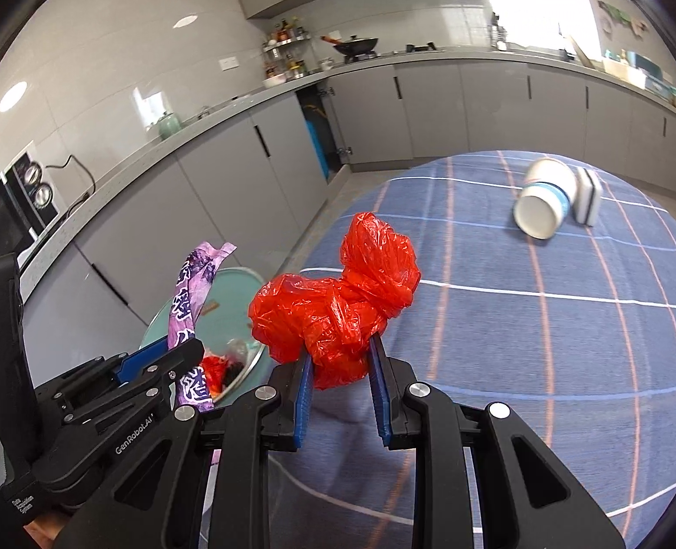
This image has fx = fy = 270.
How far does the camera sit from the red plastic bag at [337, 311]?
Approximately 10.7 centimeters

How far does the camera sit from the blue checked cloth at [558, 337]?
Approximately 15.1 centimeters

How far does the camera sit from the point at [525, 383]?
Approximately 14.0 centimeters

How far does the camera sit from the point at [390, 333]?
Approximately 19.9 centimeters

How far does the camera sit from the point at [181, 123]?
Approximately 102.6 centimeters

